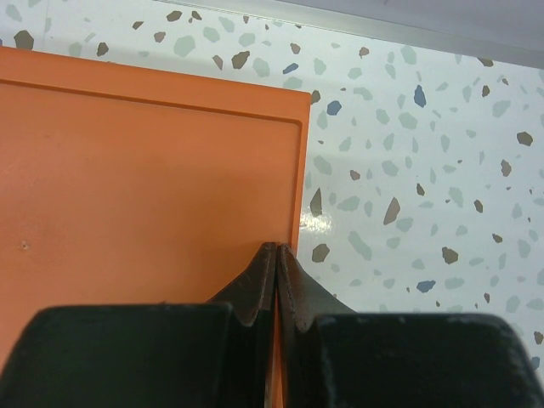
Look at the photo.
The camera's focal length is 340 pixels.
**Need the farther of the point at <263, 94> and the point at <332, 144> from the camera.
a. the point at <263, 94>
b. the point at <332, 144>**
b

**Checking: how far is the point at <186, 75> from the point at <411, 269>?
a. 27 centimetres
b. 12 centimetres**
a

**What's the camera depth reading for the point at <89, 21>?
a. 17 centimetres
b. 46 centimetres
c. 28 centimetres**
c

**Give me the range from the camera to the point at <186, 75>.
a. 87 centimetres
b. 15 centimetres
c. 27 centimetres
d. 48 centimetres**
b

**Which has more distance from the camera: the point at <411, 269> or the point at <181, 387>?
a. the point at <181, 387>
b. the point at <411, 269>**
b

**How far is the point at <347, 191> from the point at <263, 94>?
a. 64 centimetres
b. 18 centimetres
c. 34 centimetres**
b

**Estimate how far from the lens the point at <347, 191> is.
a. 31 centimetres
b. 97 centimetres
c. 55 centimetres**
a

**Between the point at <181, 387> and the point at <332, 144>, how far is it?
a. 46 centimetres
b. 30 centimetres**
b

